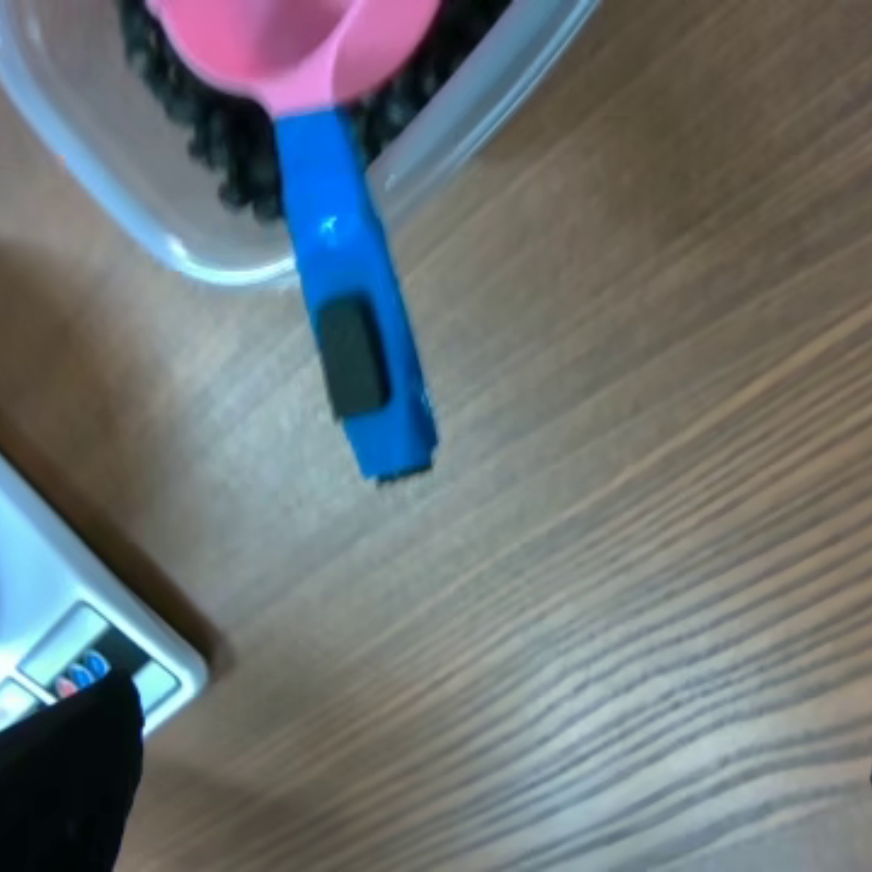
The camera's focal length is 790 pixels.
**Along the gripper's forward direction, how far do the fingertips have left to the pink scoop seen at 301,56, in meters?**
0.127 m

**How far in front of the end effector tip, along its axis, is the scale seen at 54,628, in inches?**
7.7 in

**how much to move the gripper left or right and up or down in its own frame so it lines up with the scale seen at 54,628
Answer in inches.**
Left by 7.9 in and down by 5.6 in

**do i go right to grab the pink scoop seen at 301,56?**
Nope

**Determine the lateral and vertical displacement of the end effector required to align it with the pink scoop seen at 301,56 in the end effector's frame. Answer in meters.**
Left by 0.051 m and up by 0.076 m

